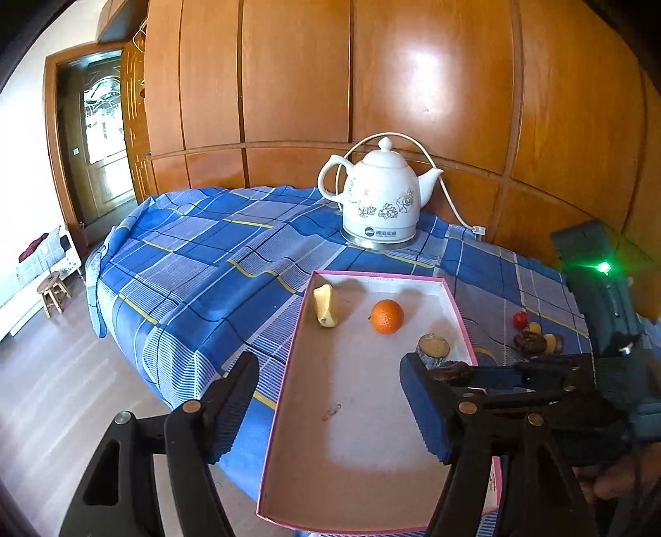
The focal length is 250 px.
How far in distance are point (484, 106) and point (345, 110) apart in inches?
13.15

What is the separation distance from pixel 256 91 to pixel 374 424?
2.746 ft

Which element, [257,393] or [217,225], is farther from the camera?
[217,225]

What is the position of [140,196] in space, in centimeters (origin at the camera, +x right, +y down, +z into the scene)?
(-192.2, -93.5, 194.8)

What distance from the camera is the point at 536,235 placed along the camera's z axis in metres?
0.445

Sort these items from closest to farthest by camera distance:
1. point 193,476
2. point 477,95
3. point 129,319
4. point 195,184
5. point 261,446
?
point 193,476, point 261,446, point 129,319, point 477,95, point 195,184

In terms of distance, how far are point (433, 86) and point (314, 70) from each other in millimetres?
302

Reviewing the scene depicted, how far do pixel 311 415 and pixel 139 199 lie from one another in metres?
2.866

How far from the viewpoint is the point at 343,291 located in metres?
0.349

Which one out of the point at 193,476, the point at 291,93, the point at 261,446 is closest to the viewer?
the point at 193,476

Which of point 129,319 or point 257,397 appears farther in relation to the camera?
point 129,319

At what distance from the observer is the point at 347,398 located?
226mm

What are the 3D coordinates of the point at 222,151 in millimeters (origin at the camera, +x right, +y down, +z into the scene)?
(-380, -487, 755)

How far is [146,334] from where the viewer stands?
28.7 centimetres

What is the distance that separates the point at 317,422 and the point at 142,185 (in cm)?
263.5

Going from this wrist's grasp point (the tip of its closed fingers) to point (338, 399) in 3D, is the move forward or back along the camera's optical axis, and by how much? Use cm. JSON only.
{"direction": "forward", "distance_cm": 9.5}

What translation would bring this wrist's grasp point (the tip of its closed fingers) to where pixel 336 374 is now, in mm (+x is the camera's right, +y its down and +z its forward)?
(9, 53, 117)

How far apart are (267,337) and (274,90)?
67.7 centimetres

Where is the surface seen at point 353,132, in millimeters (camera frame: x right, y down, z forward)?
(62, -386, 543)

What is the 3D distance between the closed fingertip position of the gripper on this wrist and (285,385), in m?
0.106

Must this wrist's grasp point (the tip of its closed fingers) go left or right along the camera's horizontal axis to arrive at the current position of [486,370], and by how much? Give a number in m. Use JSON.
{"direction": "right", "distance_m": 0.123}

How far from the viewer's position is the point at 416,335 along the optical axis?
0.939ft

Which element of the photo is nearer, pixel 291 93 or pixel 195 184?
pixel 291 93

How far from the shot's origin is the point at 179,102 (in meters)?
0.693

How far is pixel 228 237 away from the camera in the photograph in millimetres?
498

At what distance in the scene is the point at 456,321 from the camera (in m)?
0.273

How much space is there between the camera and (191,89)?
638 mm
